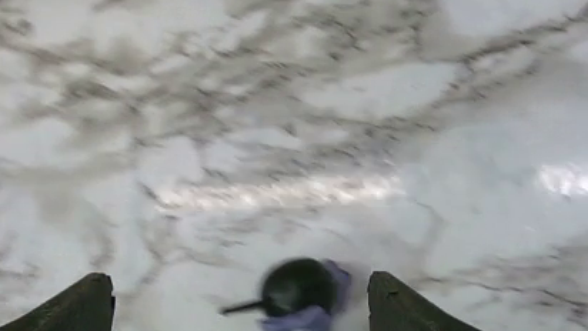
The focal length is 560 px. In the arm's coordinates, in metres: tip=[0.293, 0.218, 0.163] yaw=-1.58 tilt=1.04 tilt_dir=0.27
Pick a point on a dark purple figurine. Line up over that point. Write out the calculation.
Dark purple figurine: pixel (306, 290)
Going straight down, the gripper lands at: (369, 281)
Offset right in the picture ≈ -0.016 m
Offset up in the picture ≈ -0.003 m
Picture right, in the arm's axes = (cos(yaw), sin(yaw)) = (cos(-1.58), sin(-1.58)) = (-0.009, -1.000)
Picture up, in the arm's axes = (-sin(yaw), cos(yaw)) = (1.000, -0.009)
Move = offset right × picture right + offset up × picture up = -0.016 × (-0.009, -1.000) + (-0.003) × (1.000, -0.009) = (-0.003, 0.016) m
Target = tip + move = (0.293, 0.218) + (-0.003, 0.016) = (0.290, 0.234) m
Length of the move = √((-0.003)² + 0.016²) = 0.016 m
Lined up to begin with (within 0.02 m)? 0.016 < 0.02, so yes
